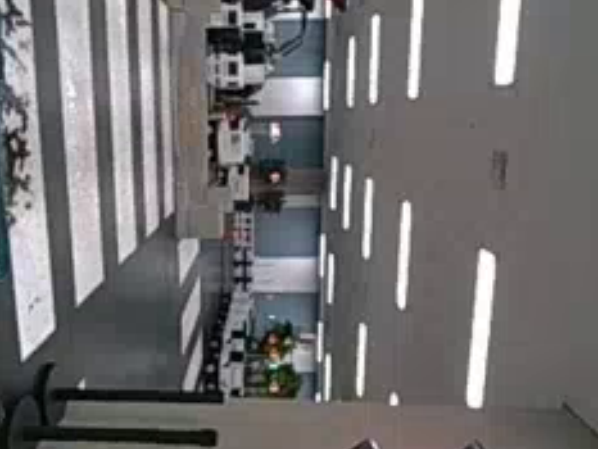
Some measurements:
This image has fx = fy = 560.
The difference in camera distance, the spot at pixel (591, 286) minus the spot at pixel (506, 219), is -3.2 ft.
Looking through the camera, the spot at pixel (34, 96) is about 8.1 ft away.
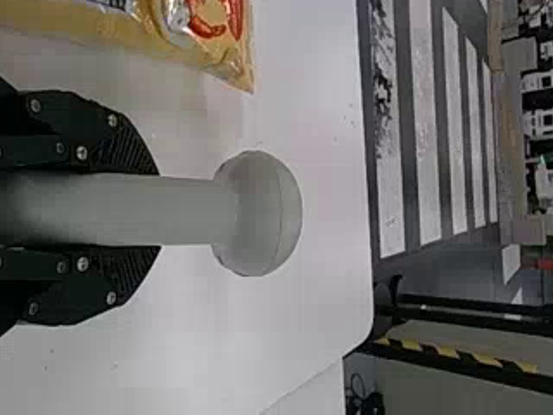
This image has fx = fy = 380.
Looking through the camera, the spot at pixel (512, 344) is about 6.7 ft away.
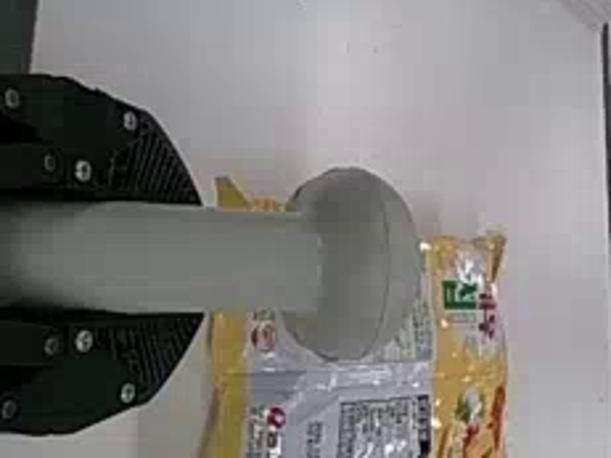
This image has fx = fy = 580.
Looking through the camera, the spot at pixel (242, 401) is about 0.9 ft away.
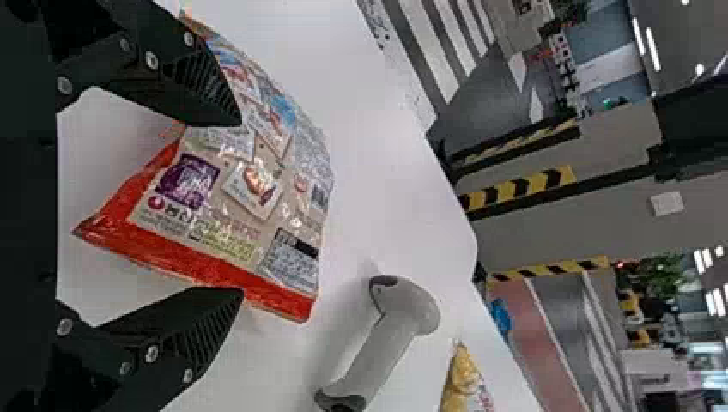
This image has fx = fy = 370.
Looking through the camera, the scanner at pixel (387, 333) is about 1.2 ft away.
